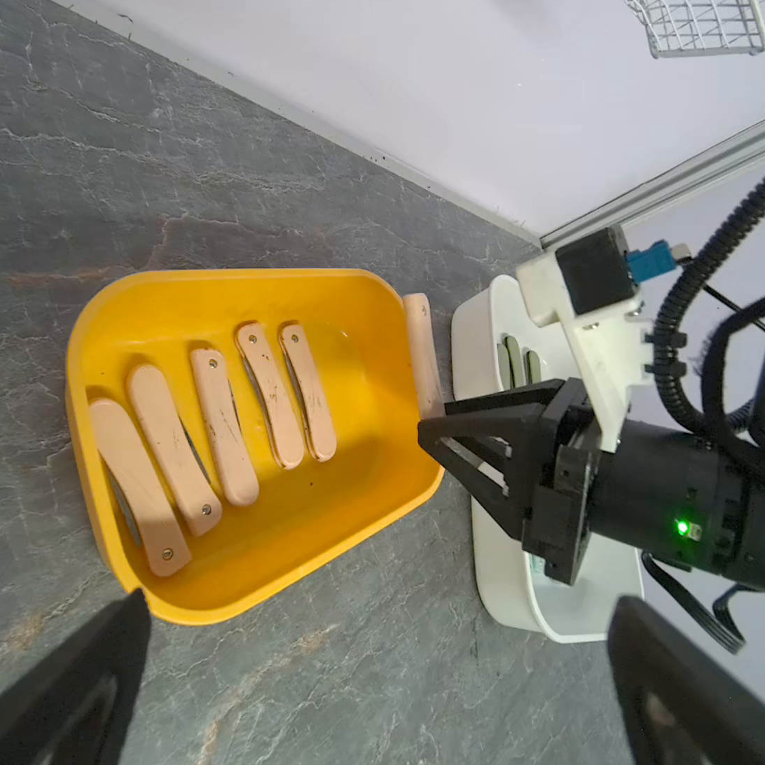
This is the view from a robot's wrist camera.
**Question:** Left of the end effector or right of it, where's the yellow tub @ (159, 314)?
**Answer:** Left.

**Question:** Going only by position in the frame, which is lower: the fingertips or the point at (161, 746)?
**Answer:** The point at (161, 746).

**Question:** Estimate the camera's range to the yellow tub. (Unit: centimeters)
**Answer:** About 27.8 cm.

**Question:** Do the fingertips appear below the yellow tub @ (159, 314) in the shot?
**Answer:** Yes.

